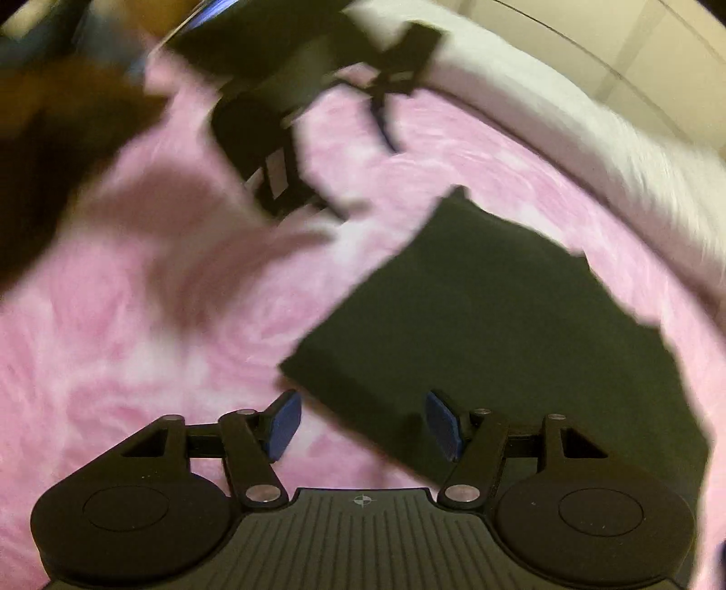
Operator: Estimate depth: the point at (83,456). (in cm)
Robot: 11.9 centimetres.
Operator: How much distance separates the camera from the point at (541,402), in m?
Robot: 0.206 metres.
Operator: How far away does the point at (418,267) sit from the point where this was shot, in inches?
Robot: 9.3 inches.
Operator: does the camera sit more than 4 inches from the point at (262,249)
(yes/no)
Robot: Yes.
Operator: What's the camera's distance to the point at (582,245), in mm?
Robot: 342 millimetres.
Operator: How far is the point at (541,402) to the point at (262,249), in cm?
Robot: 21.9 centimetres.
